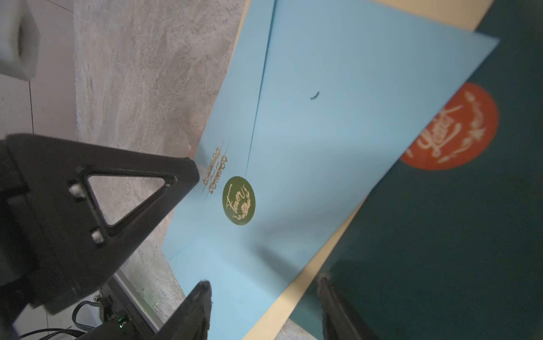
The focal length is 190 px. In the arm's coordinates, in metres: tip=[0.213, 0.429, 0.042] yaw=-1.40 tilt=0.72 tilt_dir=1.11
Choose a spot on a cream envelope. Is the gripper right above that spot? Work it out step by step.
Cream envelope: pixel (282, 306)
Spot straight below the gripper: (288, 267)
Offset right in the image ≈ -0.004 m
Offset up in the image ≈ -0.026 m
Image right, in the arm's axes = (cos(yaw), sin(yaw)) = (cos(-1.40), sin(-1.40)) = (0.170, -0.985)
Image up, in the arm's axes = (-sin(yaw), cos(yaw)) = (0.985, 0.170)
Move = offset right × image right + offset up × image up = -0.004 × (0.170, -0.985) + (-0.026) × (0.985, 0.170) = (-0.026, 0.000) m
Target = tip + move = (0.213, 0.429) + (-0.026, 0.000) = (0.187, 0.429) m
Distance to move = √((-0.026)² + 0.000²) = 0.026 m
Lined up (within 0.02 m)? 0.026 ≥ 0.02, so no
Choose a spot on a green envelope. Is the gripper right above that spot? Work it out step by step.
Green envelope: pixel (440, 250)
Spot straight below the gripper: (288, 267)
Offset right in the image ≈ 0.068 m
Offset up in the image ≈ 0.027 m
Image right, in the arm's axes = (cos(yaw), sin(yaw)) = (cos(-1.40), sin(-1.40)) = (0.170, -0.985)
Image up, in the arm's axes = (-sin(yaw), cos(yaw)) = (0.985, 0.170)
Move = offset right × image right + offset up × image up = 0.068 × (0.170, -0.985) + 0.027 × (0.985, 0.170) = (0.038, -0.062) m
Target = tip + move = (0.213, 0.429) + (0.038, -0.062) = (0.251, 0.367) m
Distance to move = √(0.038² + (-0.062)²) = 0.073 m
Lined up (within 0.02 m)? 0.073 ≥ 0.02, so no
